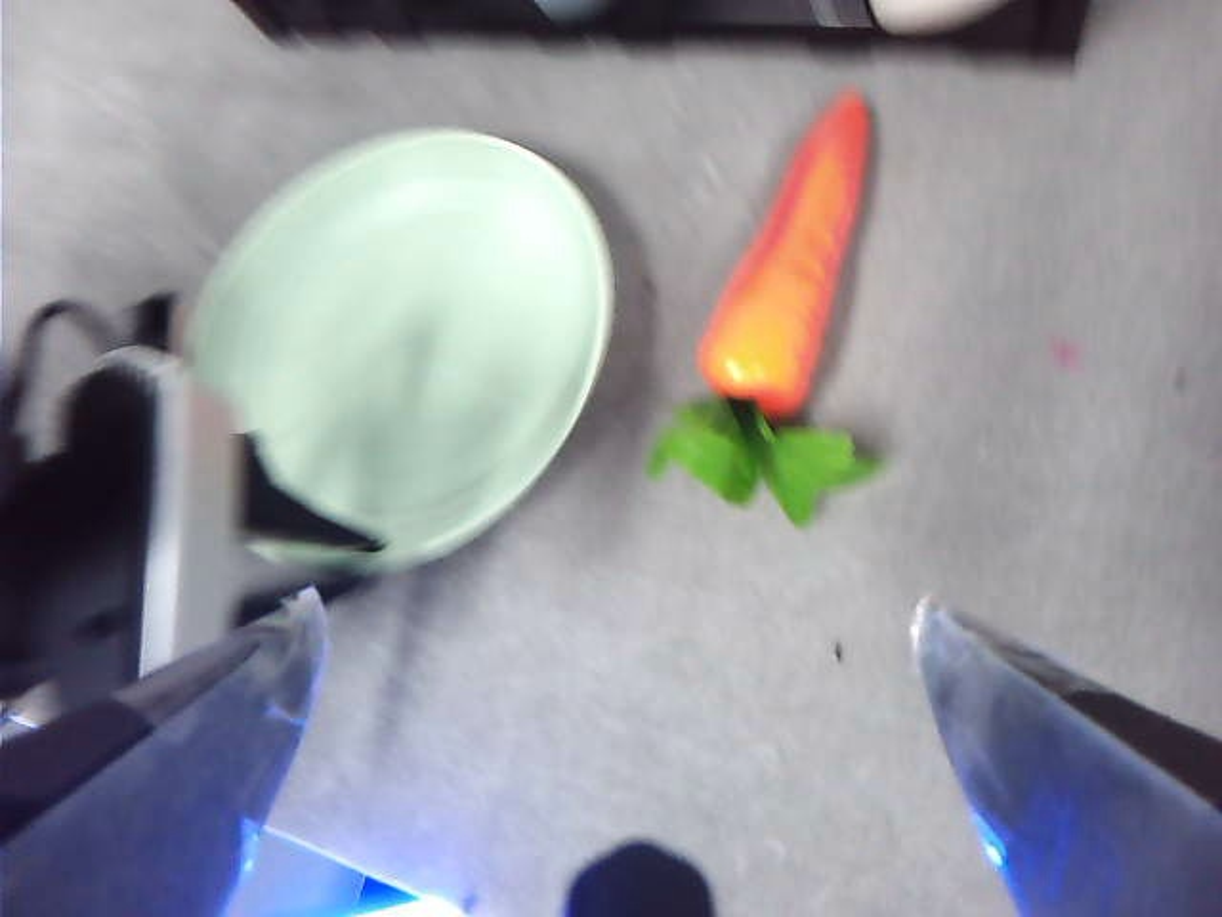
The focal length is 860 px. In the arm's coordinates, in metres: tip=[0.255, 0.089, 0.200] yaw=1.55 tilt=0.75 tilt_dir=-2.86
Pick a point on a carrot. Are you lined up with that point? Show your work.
Carrot: pixel (793, 251)
Spot straight below the gripper: (762, 699)
Error right in the picture: about 0.023 m
Error up in the picture: about 0.154 m
Picture right, in the arm's axes = (cos(yaw), sin(yaw)) = (cos(1.55), sin(1.55)) = (0.021, 1.000)
Picture up, in the arm's axes = (-sin(yaw), cos(yaw)) = (-1.000, 0.021)
Move = error right * picture right + error up * picture up = 0.023 * (0.021, 1.000) + 0.154 * (-1.000, 0.021) = (-0.154, 0.026) m
Target = tip + move = (0.255, 0.089) + (-0.154, 0.026) = (0.101, 0.115) m
Distance to move = sqrt((-0.154)^2 + 0.026^2) = 0.156 m
Lined up (within 0.02 m)? 0.156 >= 0.02, so no
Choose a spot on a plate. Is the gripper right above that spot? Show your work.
Plate: pixel (413, 325)
Spot straight below the gripper: (762, 699)
Error right in the picture: about -0.147 m
Error up in the picture: about 0.162 m
Picture right, in the arm's axes = (cos(yaw), sin(yaw)) = (cos(1.55), sin(1.55)) = (0.021, 1.000)
Picture up, in the arm's axes = (-sin(yaw), cos(yaw)) = (-1.000, 0.021)
Move = error right * picture right + error up * picture up = -0.147 * (0.021, 1.000) + 0.162 * (-1.000, 0.021) = (-0.165, -0.144) m
Target = tip + move = (0.255, 0.089) + (-0.165, -0.144) = (0.090, -0.055) m
Distance to move = sqrt((-0.165)^2 + (-0.144)^2) = 0.219 m
Lined up (within 0.02 m)? 0.219 >= 0.02, so no
